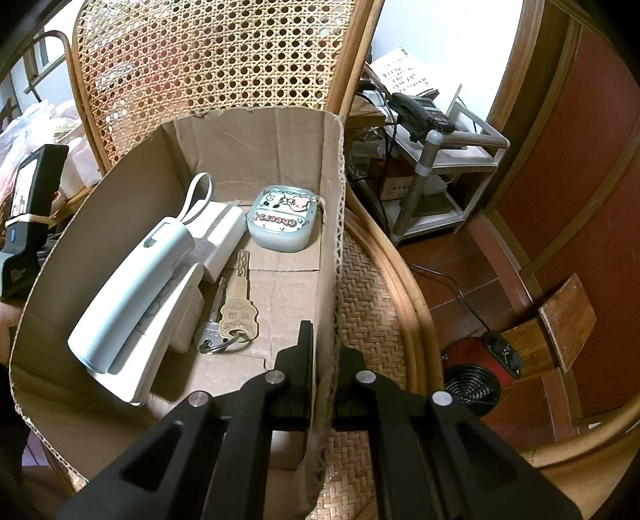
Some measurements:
the grey cartoon case at (284, 220) depth from viewpoint	195 millimeters
closer one (the white handset at (132, 288), the spot at (137, 227))	the white handset at (132, 288)
deeper object, the spot at (143, 186) vs the spot at (133, 385)	the spot at (143, 186)
the spot at (288, 397) camera depth	75 millimeters
closer to viewer the spot at (160, 266) vs the spot at (514, 279)	the spot at (160, 266)
the spot at (307, 371) distance to camera	87 millimeters
